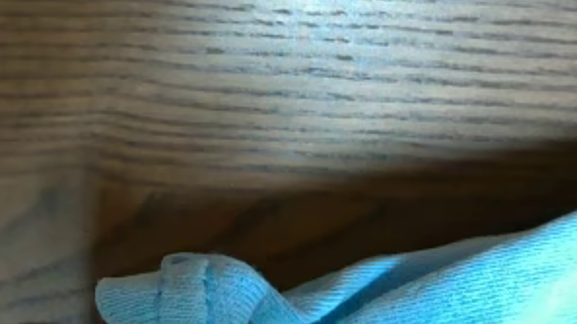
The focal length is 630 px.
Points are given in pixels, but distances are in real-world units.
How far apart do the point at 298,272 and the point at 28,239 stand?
7.8cm

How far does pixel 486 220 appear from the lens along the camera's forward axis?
7.55 inches

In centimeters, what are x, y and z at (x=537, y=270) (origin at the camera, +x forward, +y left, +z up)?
(16.1, -5.9, -2.6)

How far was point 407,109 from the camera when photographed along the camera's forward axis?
0.588ft

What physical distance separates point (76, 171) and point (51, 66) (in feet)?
0.098

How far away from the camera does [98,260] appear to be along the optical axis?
177 mm

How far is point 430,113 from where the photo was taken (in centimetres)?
18.1

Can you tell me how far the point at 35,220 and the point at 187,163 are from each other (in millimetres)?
46

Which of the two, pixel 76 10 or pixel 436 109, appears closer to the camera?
pixel 76 10

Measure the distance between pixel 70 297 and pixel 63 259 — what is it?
0.012 metres

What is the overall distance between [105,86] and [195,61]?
2.5 centimetres

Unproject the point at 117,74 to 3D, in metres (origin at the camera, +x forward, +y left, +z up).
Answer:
(0.164, 0.046, 0.023)

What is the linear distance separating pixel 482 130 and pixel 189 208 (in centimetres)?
8.5

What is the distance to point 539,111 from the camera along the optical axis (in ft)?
0.608

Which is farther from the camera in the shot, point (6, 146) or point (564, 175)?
point (564, 175)

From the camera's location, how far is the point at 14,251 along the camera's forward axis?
173 mm

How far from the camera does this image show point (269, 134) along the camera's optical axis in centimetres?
17.5

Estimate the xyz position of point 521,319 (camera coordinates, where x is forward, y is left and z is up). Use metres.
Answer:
(0.163, -0.055, -0.038)

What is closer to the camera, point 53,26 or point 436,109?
point 53,26

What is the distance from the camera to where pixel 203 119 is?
0.171 metres

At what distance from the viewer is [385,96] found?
0.177 m
